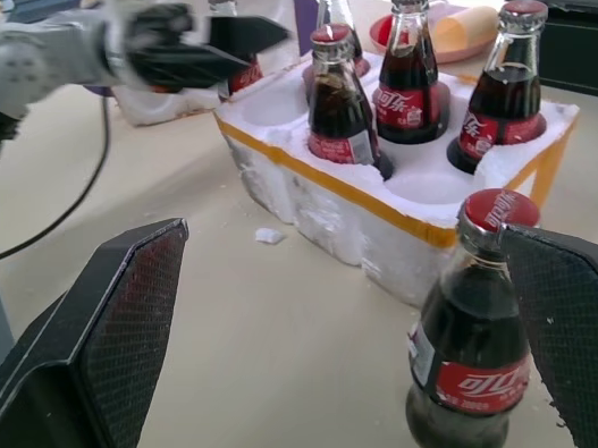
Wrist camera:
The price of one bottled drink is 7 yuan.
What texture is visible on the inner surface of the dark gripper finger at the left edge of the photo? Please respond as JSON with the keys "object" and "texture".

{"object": "left gripper finger", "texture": "fine grid-like texture"}

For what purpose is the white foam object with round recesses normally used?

It is normally used to hold items securely in place and protect them.

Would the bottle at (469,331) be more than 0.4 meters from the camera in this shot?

No.

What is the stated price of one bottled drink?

The stated price of one bottled drink is 7 yuan.

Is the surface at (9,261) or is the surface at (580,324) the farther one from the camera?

The surface at (9,261) is more distant.

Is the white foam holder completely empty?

No, it is not.

